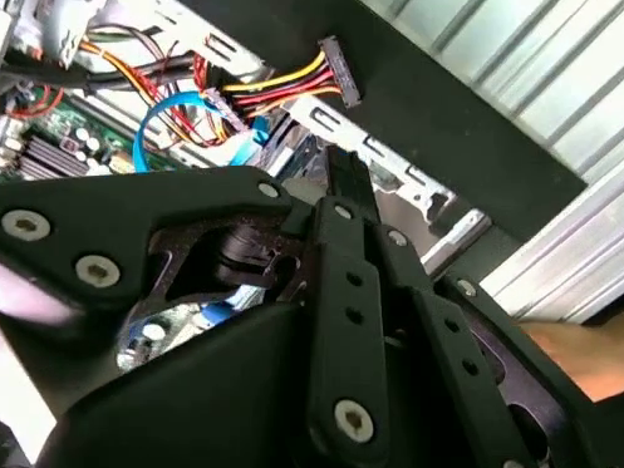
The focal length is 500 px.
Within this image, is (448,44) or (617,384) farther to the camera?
(617,384)

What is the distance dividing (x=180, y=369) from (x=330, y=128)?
139 mm

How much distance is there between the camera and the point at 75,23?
27.0cm

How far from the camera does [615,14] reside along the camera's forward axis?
12.80 inches

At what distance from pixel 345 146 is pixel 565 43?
235 millimetres

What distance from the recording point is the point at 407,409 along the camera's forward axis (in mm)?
83

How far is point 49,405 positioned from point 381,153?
156mm

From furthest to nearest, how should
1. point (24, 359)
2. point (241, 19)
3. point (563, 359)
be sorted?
point (563, 359), point (241, 19), point (24, 359)

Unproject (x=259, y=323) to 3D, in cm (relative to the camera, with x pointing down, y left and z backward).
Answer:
(1.5, 0.9, -8.3)

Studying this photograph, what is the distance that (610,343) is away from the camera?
0.455 metres

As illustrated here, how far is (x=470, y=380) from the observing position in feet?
0.275

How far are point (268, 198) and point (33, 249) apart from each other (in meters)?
0.055

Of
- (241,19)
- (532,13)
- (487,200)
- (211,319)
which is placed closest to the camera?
(241,19)

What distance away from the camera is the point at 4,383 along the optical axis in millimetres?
70

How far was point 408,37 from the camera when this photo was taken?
0.170 meters

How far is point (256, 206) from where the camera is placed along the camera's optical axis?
11.1 centimetres

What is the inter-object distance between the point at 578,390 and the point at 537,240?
355 millimetres

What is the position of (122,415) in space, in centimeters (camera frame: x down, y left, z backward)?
(2.2, 2.2, -5.9)

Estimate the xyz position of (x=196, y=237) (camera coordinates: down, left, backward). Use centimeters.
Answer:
(0.1, 2.3, -10.0)

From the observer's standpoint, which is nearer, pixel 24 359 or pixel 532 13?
pixel 24 359

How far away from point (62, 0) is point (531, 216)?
10.41 inches

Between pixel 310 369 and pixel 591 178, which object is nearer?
pixel 310 369

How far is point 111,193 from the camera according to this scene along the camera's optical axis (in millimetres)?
86
